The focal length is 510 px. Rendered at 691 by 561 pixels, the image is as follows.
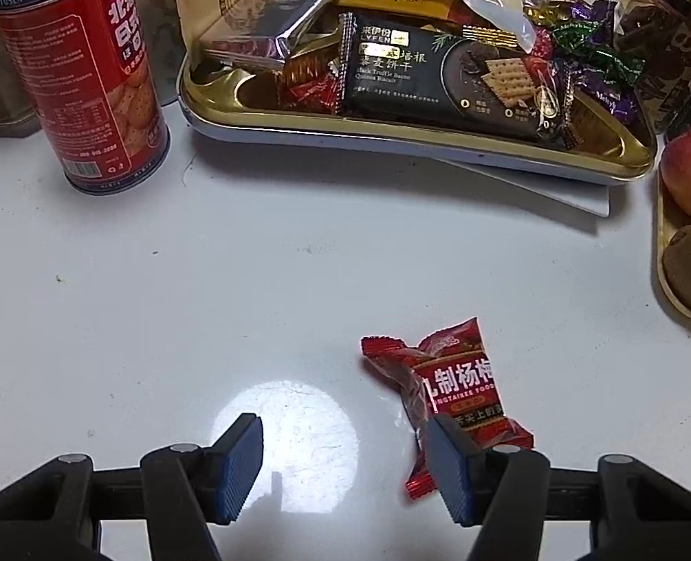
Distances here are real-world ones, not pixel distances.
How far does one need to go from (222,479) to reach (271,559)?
0.134m

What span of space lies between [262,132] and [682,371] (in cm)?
28.8

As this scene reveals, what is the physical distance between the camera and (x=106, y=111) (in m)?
0.239

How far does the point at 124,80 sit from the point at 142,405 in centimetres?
16.6

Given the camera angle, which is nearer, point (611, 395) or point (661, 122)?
point (611, 395)

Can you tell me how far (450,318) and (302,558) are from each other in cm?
14.4

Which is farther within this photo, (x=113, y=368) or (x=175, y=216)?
(x=175, y=216)

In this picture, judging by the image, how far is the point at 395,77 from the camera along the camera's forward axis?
0.833 feet

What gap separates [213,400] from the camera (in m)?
0.240

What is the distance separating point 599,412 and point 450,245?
0.422 feet

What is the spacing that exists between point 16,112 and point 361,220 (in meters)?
0.258

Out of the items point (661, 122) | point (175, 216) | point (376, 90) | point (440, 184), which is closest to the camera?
point (376, 90)

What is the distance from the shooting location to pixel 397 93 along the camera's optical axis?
0.253 meters

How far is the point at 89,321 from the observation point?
0.829 ft

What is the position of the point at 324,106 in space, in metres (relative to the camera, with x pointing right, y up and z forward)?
(-0.011, 0.096, 0.270)

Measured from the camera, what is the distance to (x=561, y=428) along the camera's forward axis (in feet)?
0.807

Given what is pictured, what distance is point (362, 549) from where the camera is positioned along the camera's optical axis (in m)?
0.212

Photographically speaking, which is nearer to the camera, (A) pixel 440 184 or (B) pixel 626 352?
(B) pixel 626 352

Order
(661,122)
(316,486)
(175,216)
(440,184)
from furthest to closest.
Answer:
(661,122) > (440,184) > (175,216) > (316,486)

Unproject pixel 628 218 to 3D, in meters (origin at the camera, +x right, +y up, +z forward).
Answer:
(0.197, 0.046, 0.317)

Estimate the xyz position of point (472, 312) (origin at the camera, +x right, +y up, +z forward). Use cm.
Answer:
(6.9, -1.7, 27.3)

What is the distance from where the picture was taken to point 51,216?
282 mm

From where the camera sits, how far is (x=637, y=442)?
0.244 meters
